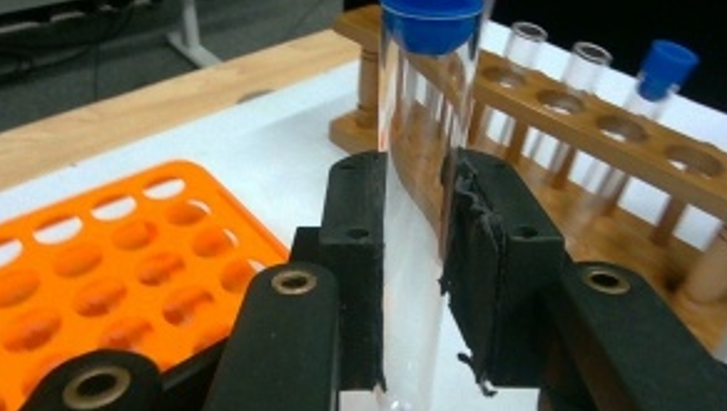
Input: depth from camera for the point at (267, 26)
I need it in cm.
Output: 201.1 centimetres
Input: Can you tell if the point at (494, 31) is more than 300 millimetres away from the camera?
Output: yes
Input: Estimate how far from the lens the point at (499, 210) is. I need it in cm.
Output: 8.1 centimetres
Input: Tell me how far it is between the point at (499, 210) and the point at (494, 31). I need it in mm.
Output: 471 millimetres
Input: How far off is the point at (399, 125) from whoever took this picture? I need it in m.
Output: 0.071 metres
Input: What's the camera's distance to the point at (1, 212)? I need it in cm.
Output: 28.8 centimetres
